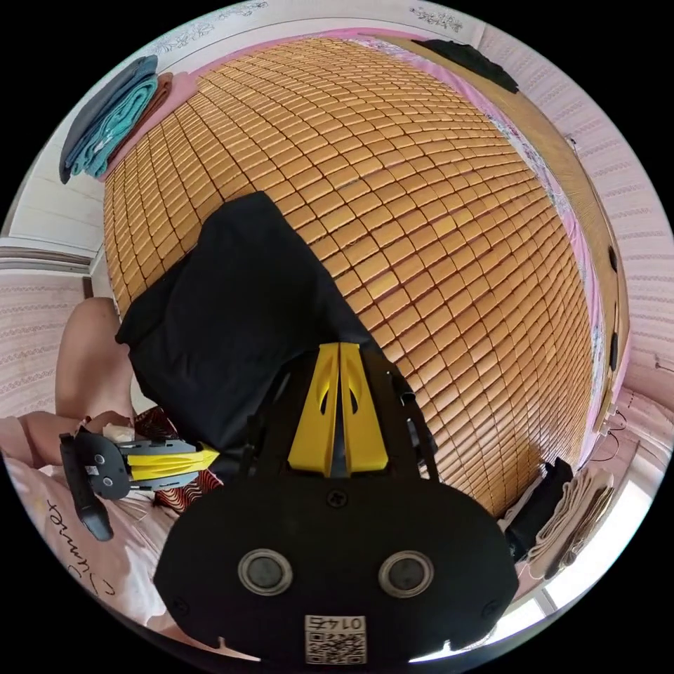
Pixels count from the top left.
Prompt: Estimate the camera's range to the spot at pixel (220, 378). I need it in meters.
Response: approximately 0.212 m

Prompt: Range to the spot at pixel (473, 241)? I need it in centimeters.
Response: approximately 21.5 cm

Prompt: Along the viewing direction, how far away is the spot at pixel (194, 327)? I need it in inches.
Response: approximately 8.0 in

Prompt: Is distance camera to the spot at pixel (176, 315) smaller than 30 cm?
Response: yes

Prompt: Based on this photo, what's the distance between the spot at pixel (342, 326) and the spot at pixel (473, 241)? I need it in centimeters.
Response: approximately 22.0 cm

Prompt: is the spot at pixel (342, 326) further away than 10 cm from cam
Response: yes

